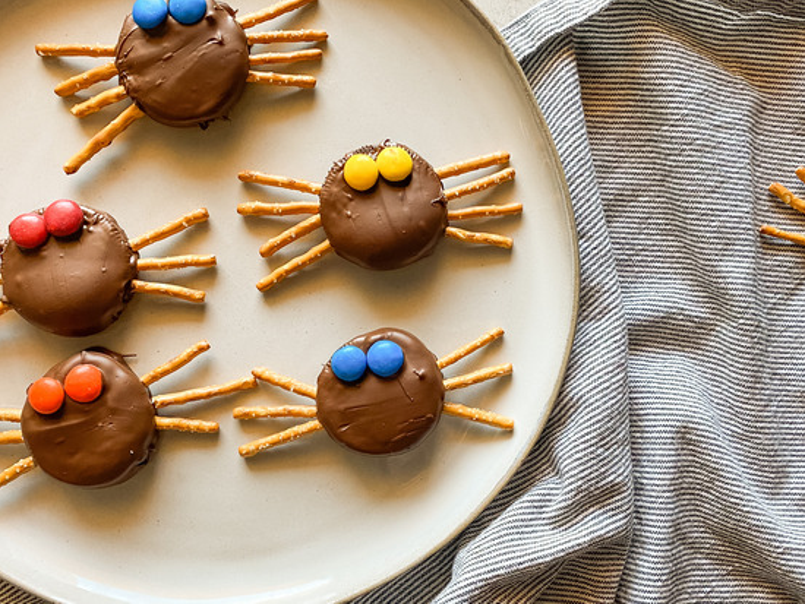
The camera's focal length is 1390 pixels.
[INFO] length (the pretzel stick at (x=204, y=392)): 0.04 m.
[INFO] the spider with blue eyes at (x=182, y=62) distance from viewpoint: 0.49 m.
[INFO] distance between the pretzel stick at (x=204, y=392) and the spider with blue eyes at (x=182, y=62): 0.12 m.
